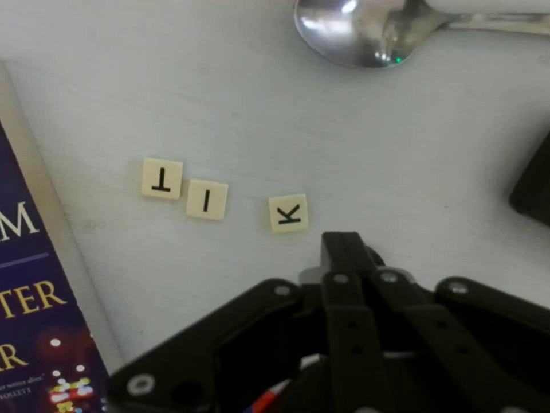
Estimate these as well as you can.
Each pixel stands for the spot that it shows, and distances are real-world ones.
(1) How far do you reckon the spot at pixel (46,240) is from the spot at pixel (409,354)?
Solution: 6.1 inches
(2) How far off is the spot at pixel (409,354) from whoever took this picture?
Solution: 3.9 inches
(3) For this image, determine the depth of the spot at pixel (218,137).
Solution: 7.9 inches
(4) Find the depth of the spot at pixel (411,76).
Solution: 7.8 inches
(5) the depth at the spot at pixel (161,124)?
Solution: 7.7 inches
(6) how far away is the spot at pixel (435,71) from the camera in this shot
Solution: 7.8 inches
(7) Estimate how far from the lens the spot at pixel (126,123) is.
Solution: 7.7 inches
